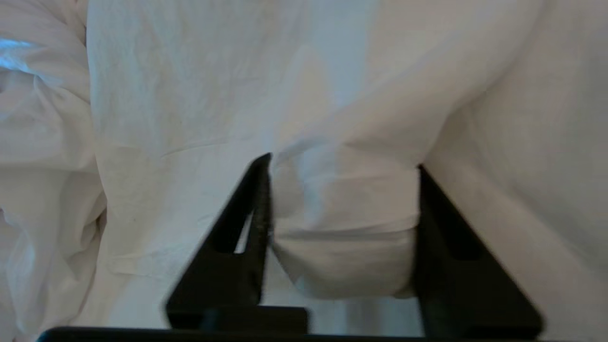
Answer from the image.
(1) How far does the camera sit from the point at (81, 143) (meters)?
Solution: About 0.280 meters.
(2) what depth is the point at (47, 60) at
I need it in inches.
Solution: About 11.3 inches.
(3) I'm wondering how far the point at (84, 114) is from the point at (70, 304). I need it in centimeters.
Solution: About 18.4 centimeters.
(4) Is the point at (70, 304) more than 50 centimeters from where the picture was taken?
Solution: No.
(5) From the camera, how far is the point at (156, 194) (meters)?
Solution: About 0.230 meters.
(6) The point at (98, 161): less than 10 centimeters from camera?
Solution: No.
